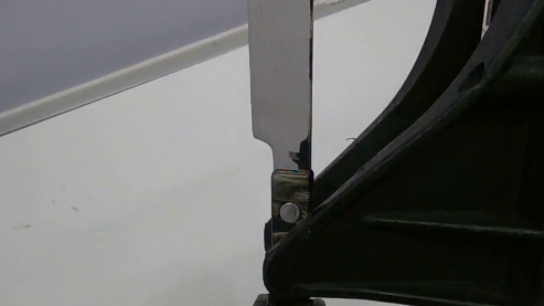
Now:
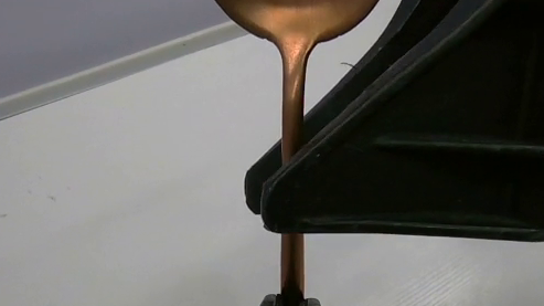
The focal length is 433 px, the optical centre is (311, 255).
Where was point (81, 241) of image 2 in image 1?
[101, 255]
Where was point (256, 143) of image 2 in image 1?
hidden
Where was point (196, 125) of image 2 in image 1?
[223, 133]
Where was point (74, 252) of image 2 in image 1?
[94, 267]
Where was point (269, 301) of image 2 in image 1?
on the gripper
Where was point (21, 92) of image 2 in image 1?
[49, 95]
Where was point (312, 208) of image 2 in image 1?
moved
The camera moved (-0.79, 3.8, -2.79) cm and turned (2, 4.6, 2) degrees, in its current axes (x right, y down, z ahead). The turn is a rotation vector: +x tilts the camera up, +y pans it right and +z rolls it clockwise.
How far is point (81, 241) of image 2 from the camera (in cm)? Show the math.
Same point in image 1: (101, 255)
Lens distortion: small
Corrected for the turn = (101, 255) rotated by (-2, -4.6, -2) degrees = (56, 279)
Disparity in y = 279 - 241 = 38 px
Pixels from centre = 279 - 255 = 24 px
Depth = (focal length * move down - pixels from centre * move ahead) / disparity = (433 * 3.8 - 24 * (-2.79)) / 38 = (1645.4 - (-66.96)) / 38 = 1712.36 / 38 = 45.1 cm
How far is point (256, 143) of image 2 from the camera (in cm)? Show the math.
Same point in image 1: hidden, so can't triangulate
Estimated depth: about 51.6 cm
